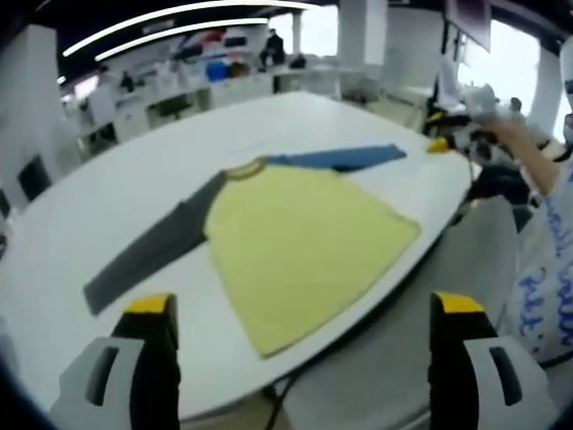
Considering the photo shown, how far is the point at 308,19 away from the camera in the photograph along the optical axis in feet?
13.85

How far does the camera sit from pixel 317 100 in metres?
1.11

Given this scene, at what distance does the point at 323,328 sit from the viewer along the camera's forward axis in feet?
0.87

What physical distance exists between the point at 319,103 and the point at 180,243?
3.349 ft

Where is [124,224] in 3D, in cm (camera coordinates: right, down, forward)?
(-40.4, 2.7, 42.6)

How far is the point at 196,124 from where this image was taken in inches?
35.25

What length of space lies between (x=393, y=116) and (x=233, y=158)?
3490mm

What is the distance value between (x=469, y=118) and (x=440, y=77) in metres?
0.61

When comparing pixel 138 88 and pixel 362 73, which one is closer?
pixel 362 73

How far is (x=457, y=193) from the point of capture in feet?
1.50

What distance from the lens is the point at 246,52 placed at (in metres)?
4.88

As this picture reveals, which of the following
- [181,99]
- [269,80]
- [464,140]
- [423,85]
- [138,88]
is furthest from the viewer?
[138,88]

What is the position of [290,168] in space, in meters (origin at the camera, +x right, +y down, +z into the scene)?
(0.009, -0.122, 0.557)

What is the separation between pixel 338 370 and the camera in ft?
0.74

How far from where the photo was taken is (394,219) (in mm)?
405

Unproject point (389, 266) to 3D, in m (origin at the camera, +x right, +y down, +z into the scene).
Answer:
(0.172, 0.089, 0.327)

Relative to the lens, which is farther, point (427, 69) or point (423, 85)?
point (423, 85)

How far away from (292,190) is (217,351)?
1.178 ft

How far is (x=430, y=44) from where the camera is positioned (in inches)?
105.09

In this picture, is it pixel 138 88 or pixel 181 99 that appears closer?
pixel 181 99

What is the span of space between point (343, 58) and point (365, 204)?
4826mm

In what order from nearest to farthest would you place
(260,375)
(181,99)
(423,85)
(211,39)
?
1. (260,375)
2. (181,99)
3. (423,85)
4. (211,39)

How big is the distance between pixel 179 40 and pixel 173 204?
6.92 meters
